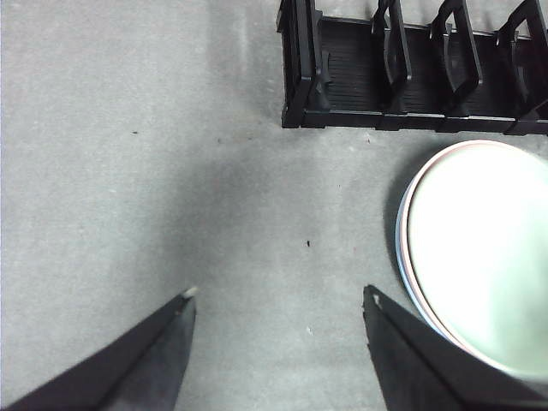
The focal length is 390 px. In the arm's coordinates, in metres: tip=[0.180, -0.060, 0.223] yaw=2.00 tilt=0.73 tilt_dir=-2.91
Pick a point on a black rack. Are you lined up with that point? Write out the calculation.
Black rack: at (383, 73)
Going straight down, the gripper lands at: (238, 330)
Gap right in the picture: about 0.131 m
Gap up in the picture: about 0.239 m
Picture right, in the arm's axes = (cos(yaw), sin(yaw)) = (cos(2.00), sin(2.00)) = (-0.416, 0.909)
Picture up, in the arm's axes = (-sin(yaw), cos(yaw)) = (-0.909, -0.416)
Move = gap right * picture right + gap up * picture up = 0.131 * (-0.416, 0.909) + 0.239 * (-0.909, -0.416) = (-0.272, 0.020) m
Target = tip + move = (0.180, -0.060) + (-0.272, 0.020) = (-0.092, -0.040) m
Length of the move = sqrt((-0.272)^2 + 0.020^2) = 0.273 m
Lined up (within 0.02 m)? 0.273 >= 0.02, so no
